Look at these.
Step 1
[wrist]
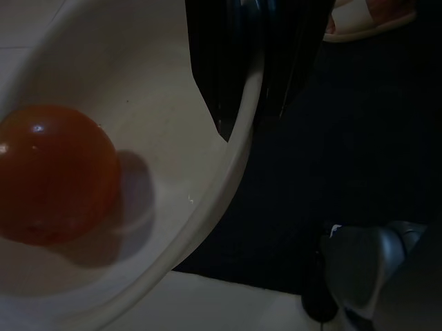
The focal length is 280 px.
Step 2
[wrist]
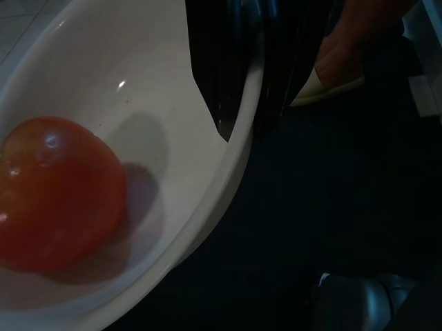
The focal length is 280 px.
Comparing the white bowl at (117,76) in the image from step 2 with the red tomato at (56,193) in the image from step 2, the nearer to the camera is the red tomato.
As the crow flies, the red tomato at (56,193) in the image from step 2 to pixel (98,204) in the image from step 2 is 0.7 in.
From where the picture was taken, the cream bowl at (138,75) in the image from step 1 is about 5.9 in away.
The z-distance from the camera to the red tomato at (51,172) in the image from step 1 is 4.4 in.
